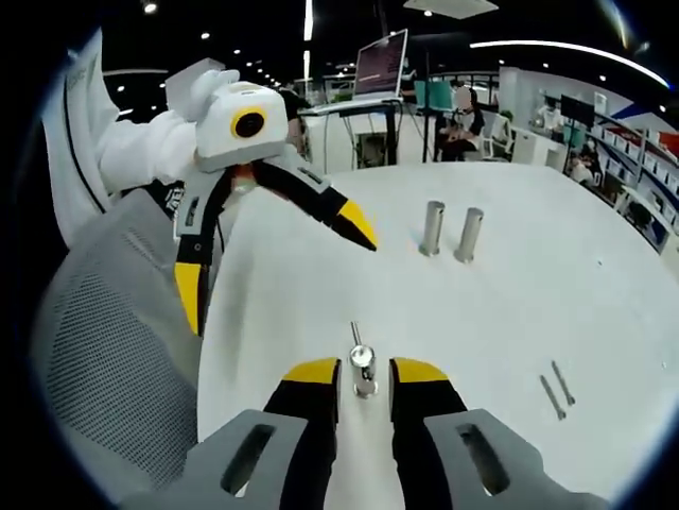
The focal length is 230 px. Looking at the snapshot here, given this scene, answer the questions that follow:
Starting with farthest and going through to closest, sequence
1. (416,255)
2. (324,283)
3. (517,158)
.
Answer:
(517,158), (416,255), (324,283)

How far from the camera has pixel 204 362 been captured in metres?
0.17

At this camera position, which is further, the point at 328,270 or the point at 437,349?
the point at 328,270

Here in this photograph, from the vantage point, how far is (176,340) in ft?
0.57

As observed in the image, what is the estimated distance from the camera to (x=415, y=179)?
1.506 feet

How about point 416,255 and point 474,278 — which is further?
point 416,255

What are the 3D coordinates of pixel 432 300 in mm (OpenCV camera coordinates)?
(79, 39, 210)

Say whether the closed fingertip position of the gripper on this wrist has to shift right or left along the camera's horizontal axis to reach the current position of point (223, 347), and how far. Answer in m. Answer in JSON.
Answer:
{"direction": "left", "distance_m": 0.128}

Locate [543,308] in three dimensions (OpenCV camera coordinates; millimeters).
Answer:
(211, 53, 177)

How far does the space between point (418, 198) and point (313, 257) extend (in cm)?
22.7

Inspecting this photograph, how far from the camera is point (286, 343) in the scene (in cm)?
18.6

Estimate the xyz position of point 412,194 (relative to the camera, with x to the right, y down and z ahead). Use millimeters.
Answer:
(111, -121, 396)

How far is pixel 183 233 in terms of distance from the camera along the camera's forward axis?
12.6 centimetres

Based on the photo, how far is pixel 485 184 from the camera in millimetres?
438

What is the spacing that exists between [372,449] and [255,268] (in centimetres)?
24.0

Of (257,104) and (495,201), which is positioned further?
(495,201)

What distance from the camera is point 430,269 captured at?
24.4cm

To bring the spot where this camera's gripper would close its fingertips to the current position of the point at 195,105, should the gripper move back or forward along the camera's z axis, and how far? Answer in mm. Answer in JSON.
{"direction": "back", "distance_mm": 19}

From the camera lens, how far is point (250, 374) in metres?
0.16

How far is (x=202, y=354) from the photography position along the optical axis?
174 mm

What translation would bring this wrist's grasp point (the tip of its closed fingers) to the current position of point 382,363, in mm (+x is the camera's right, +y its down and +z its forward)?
(20, 21, 40)

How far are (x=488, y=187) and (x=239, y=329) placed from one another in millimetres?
529

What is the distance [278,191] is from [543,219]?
45.6cm

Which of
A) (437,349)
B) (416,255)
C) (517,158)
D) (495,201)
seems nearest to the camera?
(437,349)

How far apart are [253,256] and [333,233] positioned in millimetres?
118

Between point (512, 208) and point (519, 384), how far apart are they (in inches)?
13.57

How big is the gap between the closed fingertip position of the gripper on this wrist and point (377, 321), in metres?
0.07
